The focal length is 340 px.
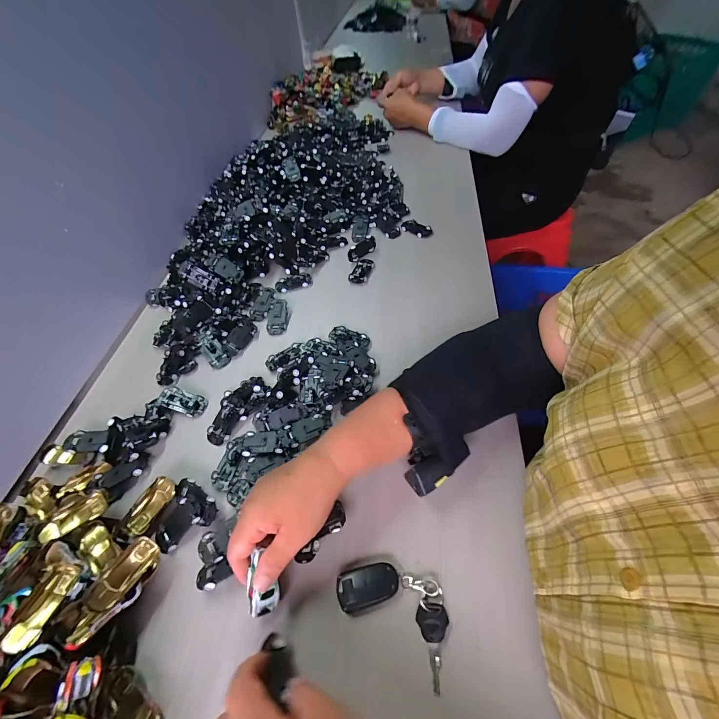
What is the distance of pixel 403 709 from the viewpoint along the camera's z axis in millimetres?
270

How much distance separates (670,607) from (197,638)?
0.358 meters

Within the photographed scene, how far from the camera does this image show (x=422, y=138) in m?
0.936

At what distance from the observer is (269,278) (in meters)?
0.636

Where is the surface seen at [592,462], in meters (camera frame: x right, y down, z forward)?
(0.149, 0.065, 0.216)

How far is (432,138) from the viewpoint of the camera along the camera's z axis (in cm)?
91.4

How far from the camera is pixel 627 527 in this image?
0.192 meters

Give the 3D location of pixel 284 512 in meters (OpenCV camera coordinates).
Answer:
(-0.065, 0.133, 0.296)

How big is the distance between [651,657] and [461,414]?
0.229 meters

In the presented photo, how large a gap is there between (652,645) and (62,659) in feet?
1.378

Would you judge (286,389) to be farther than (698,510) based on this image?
Yes

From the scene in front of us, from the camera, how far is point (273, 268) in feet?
2.062

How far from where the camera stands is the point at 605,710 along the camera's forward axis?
16.9cm

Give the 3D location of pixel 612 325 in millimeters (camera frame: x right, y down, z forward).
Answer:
(178, -24, 238)

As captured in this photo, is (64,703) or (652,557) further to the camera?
(64,703)

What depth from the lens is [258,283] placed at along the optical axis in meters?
0.623

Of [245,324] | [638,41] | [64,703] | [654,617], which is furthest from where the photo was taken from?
[638,41]

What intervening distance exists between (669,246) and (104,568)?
1.765 feet

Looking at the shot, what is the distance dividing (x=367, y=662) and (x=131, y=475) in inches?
13.02

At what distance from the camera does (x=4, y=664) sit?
0.891 ft

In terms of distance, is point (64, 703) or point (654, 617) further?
point (64, 703)

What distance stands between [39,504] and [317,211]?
0.641 m

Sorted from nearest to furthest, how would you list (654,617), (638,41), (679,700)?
(679,700) → (654,617) → (638,41)
